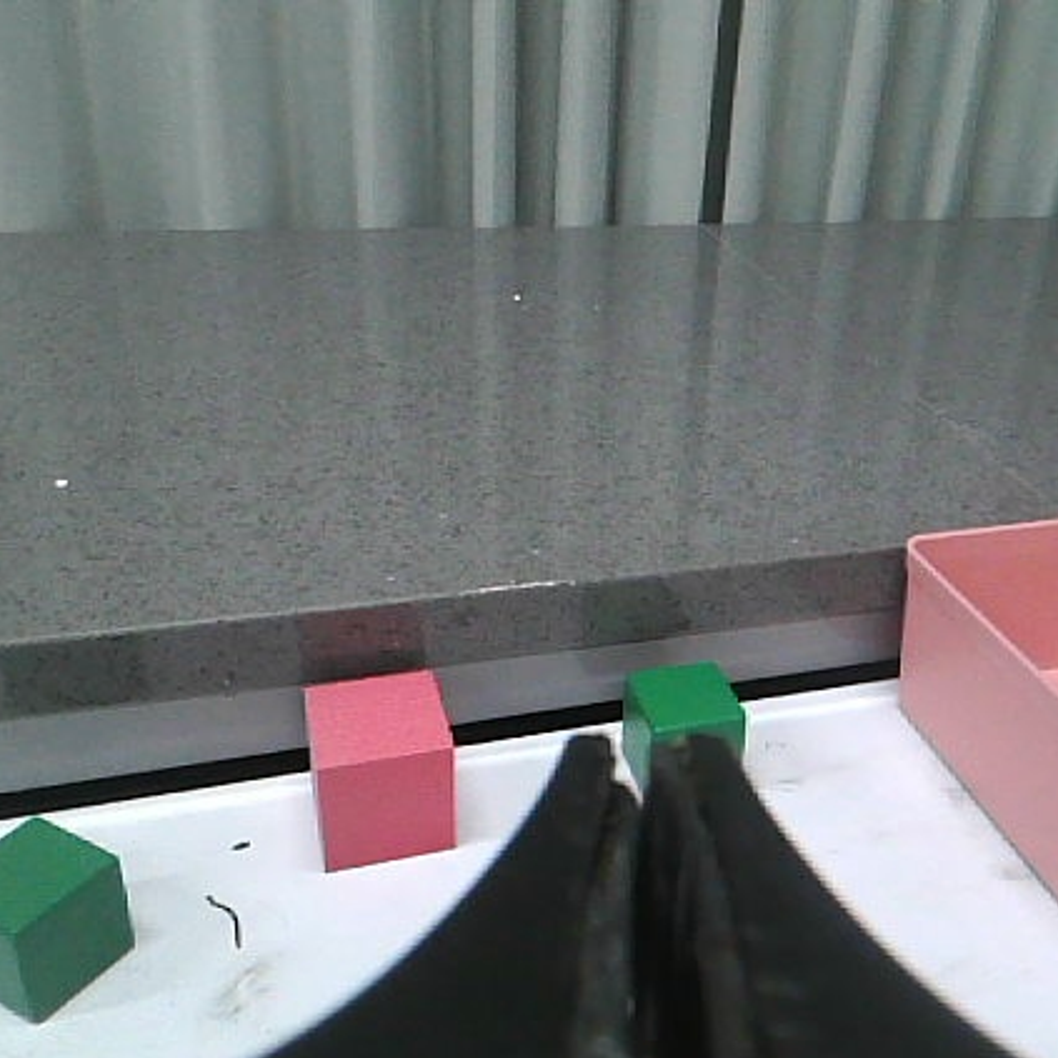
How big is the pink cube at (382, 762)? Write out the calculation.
True size ≈ 8.2 cm
Endpoints: (370, 678), (396, 856)
Size in the image = √((396 − 370)² + (856 − 678)²) = 180 px
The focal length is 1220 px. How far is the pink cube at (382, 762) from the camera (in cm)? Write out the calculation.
Depth = focal length × true size ÷ size in the image = 1220 × 8.2 ÷ 180 = 55.6 cm
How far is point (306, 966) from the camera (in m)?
0.506
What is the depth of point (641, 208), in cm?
120.0
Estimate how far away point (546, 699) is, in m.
0.640
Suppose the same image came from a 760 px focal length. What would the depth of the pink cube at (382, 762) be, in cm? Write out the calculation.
Depth = focal length × true size ÷ size in the image = 760 × 8.2 ÷ 180 = 34.6 cm
